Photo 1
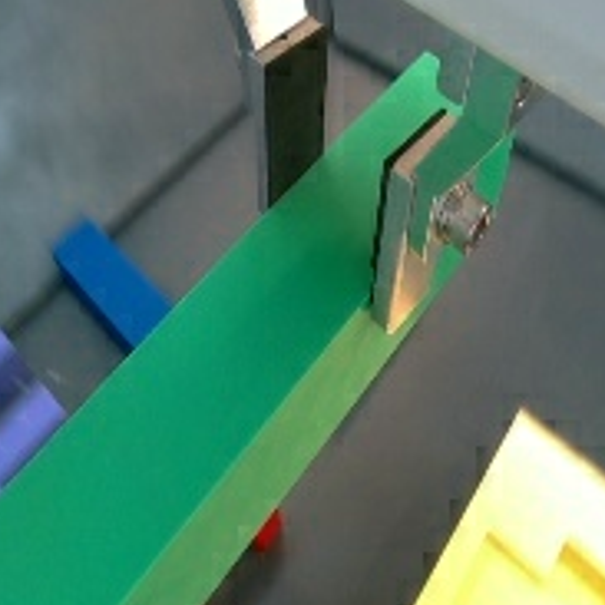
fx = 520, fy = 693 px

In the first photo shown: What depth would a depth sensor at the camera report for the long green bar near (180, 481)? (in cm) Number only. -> 11.1
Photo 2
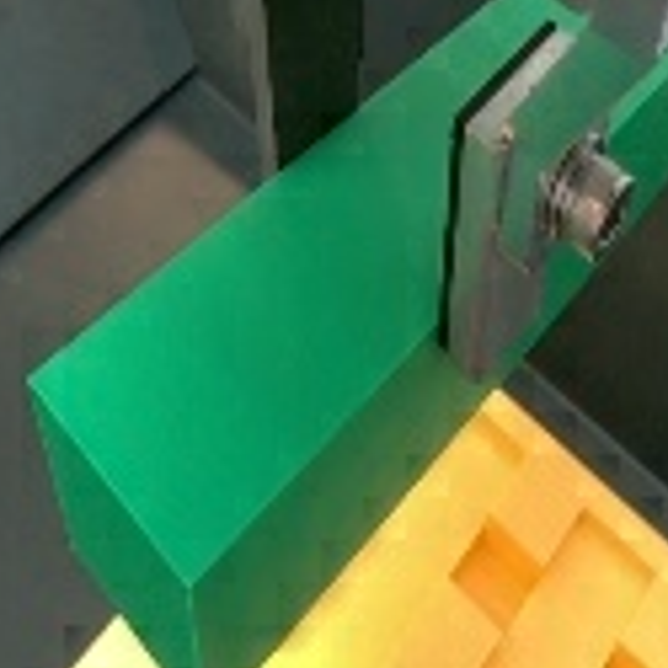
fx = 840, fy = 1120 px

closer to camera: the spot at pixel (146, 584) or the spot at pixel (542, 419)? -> spot at pixel (146, 584)
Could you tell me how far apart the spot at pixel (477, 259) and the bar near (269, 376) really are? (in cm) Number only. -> 3.3
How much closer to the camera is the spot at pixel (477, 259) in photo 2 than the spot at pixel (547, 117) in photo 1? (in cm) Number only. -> 36.1
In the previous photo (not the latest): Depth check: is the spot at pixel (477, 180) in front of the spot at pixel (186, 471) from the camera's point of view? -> No
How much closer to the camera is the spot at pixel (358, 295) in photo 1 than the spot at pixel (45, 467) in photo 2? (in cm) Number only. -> 32.9
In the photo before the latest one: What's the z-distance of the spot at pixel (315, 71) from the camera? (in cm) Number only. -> 14.2
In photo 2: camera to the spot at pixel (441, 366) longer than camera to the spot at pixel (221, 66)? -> No
